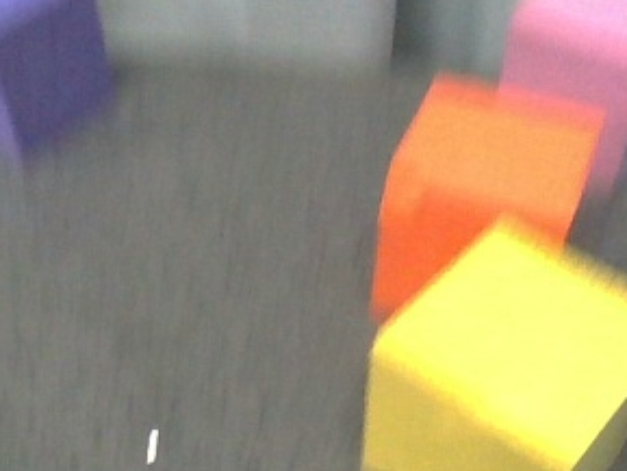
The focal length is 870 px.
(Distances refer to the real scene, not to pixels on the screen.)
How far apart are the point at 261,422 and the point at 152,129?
0.18m

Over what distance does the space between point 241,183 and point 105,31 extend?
0.371ft

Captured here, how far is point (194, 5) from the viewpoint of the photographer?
0.41 m

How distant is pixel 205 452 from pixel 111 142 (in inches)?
7.07

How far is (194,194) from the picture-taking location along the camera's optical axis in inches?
14.77

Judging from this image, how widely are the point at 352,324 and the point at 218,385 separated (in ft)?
0.18

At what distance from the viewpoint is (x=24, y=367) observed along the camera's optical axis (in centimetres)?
30.4

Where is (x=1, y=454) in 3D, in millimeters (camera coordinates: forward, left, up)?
(275, 100, -70)

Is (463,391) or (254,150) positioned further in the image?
(254,150)

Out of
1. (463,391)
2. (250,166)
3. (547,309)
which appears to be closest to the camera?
(463,391)

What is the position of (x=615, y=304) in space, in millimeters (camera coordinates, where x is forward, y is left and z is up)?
(234, -83, -19)

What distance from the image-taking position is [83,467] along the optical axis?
271 millimetres

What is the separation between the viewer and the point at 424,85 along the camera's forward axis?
442mm

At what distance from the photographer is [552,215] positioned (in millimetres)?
263

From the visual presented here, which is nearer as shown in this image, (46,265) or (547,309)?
(547,309)

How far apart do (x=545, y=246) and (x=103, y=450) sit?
155 millimetres

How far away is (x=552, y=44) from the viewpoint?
349 mm

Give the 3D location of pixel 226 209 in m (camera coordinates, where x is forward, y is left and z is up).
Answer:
(0.367, 0.036, 0.010)

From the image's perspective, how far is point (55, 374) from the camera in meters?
0.30

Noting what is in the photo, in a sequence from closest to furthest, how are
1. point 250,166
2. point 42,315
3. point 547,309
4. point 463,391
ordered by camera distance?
point 463,391 → point 547,309 → point 42,315 → point 250,166

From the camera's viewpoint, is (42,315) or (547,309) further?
(42,315)

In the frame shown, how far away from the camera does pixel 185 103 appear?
43.0 centimetres

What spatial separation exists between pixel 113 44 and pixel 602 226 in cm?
24.6
